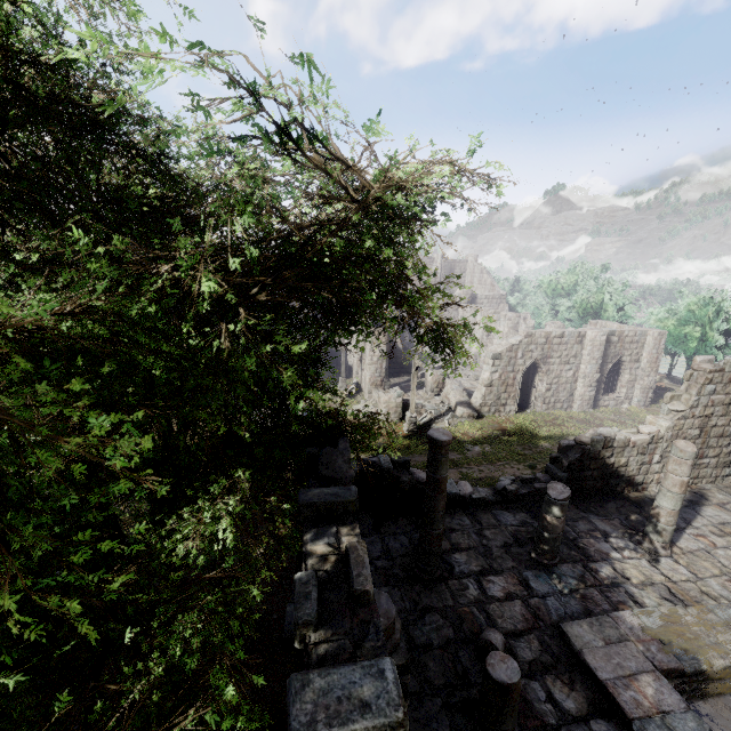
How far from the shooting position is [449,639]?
26.2 ft

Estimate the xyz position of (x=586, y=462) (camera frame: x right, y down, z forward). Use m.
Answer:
(7.61, 3.32, 12.59)

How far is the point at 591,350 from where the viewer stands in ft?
82.4

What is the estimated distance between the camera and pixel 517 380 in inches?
986

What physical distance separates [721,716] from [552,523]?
4.12 metres

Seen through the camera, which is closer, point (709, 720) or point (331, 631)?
point (331, 631)

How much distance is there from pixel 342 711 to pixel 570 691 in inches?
284

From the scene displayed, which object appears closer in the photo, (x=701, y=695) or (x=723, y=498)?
(x=701, y=695)

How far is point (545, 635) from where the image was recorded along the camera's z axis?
8.09m

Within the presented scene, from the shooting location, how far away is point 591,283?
3753 cm

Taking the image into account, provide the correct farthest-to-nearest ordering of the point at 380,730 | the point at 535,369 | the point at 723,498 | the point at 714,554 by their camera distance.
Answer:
the point at 535,369 > the point at 723,498 > the point at 714,554 > the point at 380,730

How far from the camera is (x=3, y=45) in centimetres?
277

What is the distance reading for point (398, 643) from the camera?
609 cm

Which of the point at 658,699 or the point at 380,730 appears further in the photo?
the point at 658,699

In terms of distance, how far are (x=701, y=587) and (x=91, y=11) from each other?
1684 cm

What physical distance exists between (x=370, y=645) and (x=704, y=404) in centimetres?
1540

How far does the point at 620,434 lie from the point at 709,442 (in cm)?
396

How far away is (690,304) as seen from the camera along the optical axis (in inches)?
1158

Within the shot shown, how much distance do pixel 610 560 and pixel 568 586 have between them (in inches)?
75.4

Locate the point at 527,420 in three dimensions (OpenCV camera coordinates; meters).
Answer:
(10.82, 3.71, 24.47)

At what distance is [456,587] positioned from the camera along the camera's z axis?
9.27m

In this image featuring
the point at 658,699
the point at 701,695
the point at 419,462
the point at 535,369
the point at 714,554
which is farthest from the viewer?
the point at 535,369

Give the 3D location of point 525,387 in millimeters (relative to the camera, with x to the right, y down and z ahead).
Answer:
(11772, 1634, 26812)
